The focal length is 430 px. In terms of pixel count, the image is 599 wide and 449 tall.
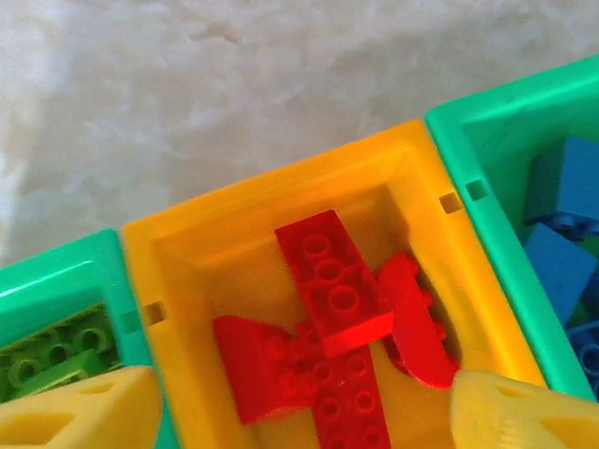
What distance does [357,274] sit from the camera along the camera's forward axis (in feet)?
0.626

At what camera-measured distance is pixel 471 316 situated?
0.163m

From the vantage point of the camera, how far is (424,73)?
0.252 m

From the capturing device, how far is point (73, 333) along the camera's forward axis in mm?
202

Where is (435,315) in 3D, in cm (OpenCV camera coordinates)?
(6.4, 4.3, 19.9)

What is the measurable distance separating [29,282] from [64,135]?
4.96 inches

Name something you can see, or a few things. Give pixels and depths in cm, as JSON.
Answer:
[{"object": "orange bin", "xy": [287, 175], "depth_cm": 15.8}]

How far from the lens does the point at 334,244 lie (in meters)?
0.202

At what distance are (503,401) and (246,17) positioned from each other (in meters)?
0.253

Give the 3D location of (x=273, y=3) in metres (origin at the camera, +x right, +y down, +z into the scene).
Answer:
(-0.016, -0.134, 0.262)

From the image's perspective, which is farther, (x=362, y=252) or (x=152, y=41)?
(x=152, y=41)

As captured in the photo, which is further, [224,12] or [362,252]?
[224,12]

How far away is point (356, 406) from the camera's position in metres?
0.190

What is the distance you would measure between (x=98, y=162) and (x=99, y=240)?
0.353 ft

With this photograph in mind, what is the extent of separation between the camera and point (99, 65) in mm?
255

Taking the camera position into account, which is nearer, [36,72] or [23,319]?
[23,319]

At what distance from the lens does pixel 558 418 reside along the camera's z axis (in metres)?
0.069

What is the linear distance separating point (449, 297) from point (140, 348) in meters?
0.125
